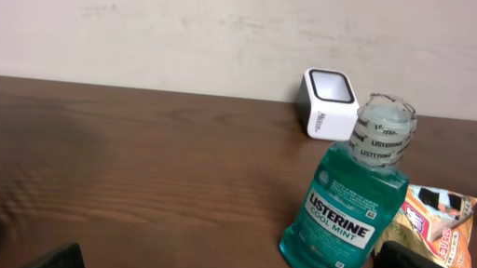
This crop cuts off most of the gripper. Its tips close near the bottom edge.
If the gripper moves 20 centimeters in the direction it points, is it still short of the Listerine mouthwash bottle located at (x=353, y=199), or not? nope
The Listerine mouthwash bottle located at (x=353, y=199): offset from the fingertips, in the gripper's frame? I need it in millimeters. 93 millimeters right, 56 millimeters down, 113 millimeters forward
